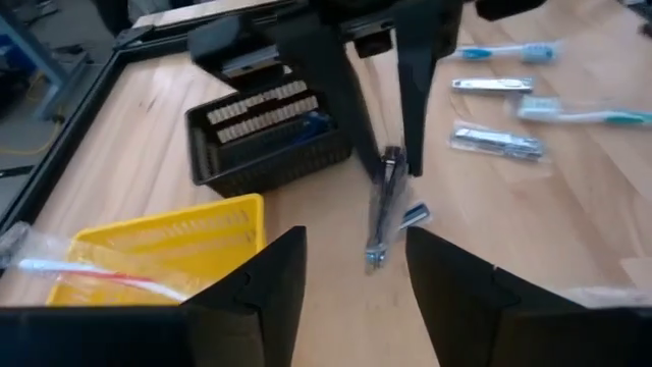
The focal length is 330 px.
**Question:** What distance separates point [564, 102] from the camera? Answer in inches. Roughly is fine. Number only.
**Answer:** 13

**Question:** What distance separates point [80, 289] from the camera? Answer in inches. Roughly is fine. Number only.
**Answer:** 9

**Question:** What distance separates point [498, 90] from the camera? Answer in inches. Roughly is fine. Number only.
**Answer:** 14

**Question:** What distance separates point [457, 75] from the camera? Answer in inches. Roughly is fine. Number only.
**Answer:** 15

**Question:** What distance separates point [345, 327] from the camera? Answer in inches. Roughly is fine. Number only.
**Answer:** 9

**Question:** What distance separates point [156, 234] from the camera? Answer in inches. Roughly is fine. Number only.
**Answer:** 10

